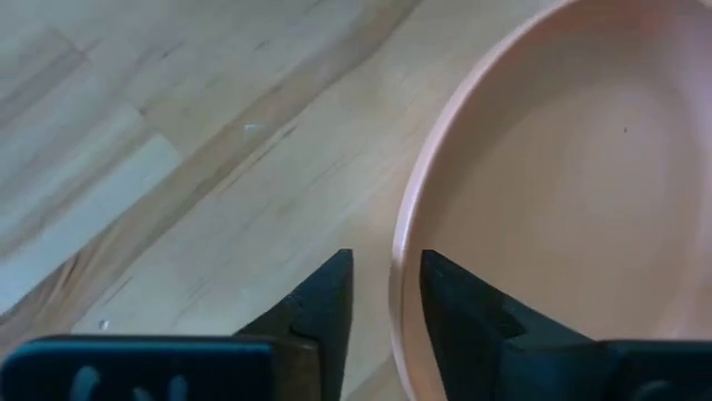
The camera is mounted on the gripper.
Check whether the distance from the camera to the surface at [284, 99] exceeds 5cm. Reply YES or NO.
YES.
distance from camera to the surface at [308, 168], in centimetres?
10.8cm.
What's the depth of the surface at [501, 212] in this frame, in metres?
0.127m.
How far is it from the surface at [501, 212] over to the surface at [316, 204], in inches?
2.6in.
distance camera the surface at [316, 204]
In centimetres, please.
11.1cm.
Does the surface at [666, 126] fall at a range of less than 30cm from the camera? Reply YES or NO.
YES.
